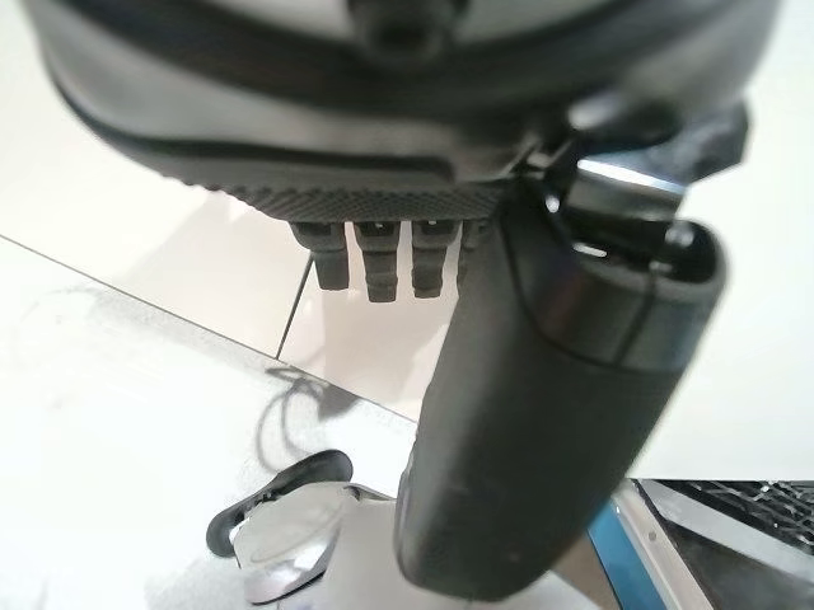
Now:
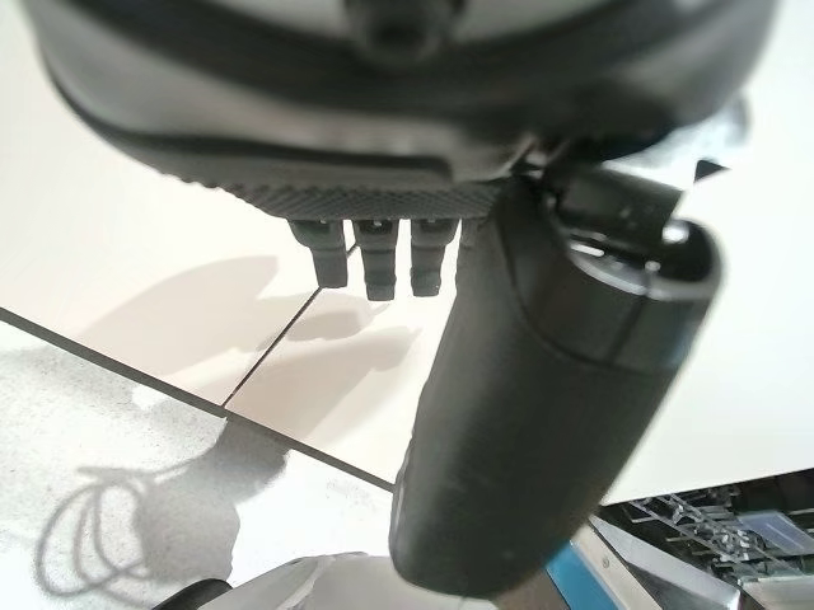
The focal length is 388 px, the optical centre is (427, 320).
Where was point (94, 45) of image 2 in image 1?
on the gripper
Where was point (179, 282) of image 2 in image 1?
[197, 250]
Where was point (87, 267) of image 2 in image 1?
[125, 238]
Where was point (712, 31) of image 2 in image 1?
on the gripper
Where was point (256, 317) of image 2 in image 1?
[270, 281]
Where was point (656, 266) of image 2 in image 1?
on the gripper
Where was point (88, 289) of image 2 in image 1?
[135, 256]
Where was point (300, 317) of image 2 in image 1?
[308, 281]
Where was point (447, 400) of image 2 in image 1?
on the gripper
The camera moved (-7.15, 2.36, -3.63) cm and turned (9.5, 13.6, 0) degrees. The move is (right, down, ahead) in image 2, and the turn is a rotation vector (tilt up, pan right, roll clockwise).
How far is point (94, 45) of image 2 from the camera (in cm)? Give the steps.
Match in image 1: it moves with the camera, so can't triangulate
Estimated depth: about 4.6 cm
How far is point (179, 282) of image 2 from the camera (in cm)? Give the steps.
Match in image 1: (197, 250)
Lens distortion: small
With the camera's turn undone = (197, 250) rotated by (-9.5, -13.6, 0) degrees = (55, 308)
Disparity in x = 55 - 179 = -124 px
Pixels from centre = 55 - 427 = -372 px
Depth = (focal length * move right - pixels from centre * move ahead) / disparity = (388 * (-7.15) - (-372) * (-3.63)) / (-124) = (-2774.2 - 1350.36) / (-124) = -4124.56 / (-124) = 33.3 cm
